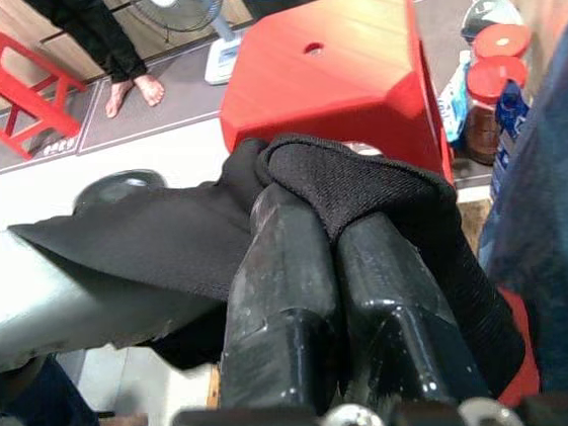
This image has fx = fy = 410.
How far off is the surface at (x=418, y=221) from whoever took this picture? about 8.0 centimeters
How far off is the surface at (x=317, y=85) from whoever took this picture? about 52.9 centimeters
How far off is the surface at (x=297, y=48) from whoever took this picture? about 59.2 centimeters
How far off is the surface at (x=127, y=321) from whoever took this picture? about 21.6 centimeters
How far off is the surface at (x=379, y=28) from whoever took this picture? about 53.7 centimeters
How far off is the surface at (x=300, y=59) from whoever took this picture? about 57.6 centimeters
